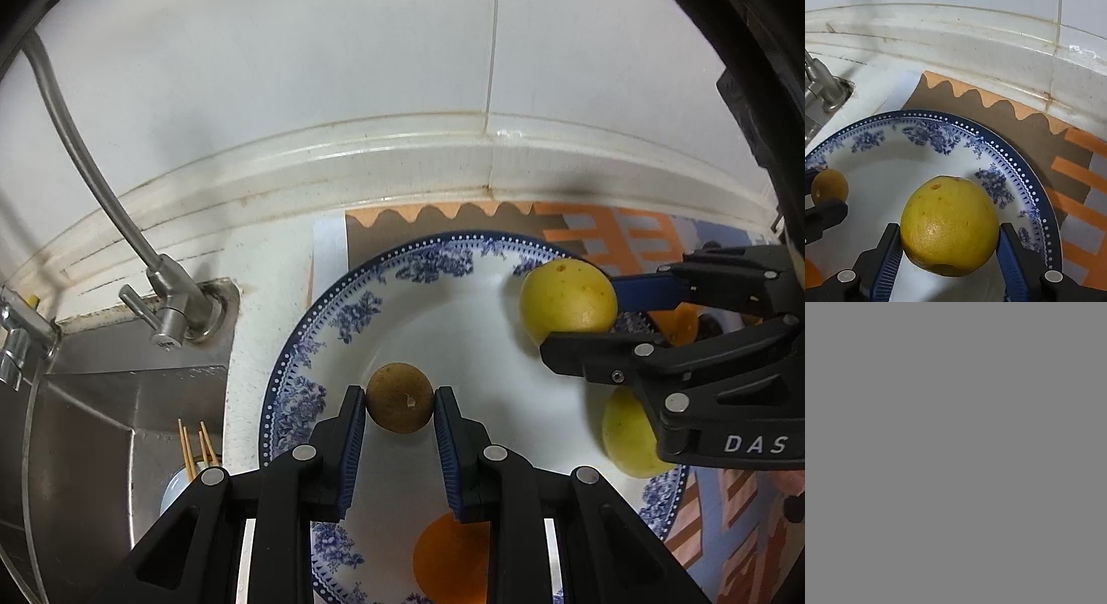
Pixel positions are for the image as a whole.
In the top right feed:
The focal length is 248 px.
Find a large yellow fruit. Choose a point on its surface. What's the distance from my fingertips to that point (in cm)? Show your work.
Where the fingertips would meet: at (951, 230), depth: about 12.9 cm
Large yellow fruit: at (949, 231), depth: about 9.8 cm
Ahead = object depth - fingertip depth = 9.8 - 12.9 = -3.1 cm
Right of the fingertips: about -0.1 cm
Down from the fingertips: about -0.8 cm
Distance = sqrt(ahead^2 + right^2 + down^2) = sqrt((-3.1)^2 + (-0.1)^2 + (-0.8)^2) = 3.2 cm
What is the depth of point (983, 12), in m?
0.170
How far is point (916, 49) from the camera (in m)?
0.234
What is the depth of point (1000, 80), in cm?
20.2
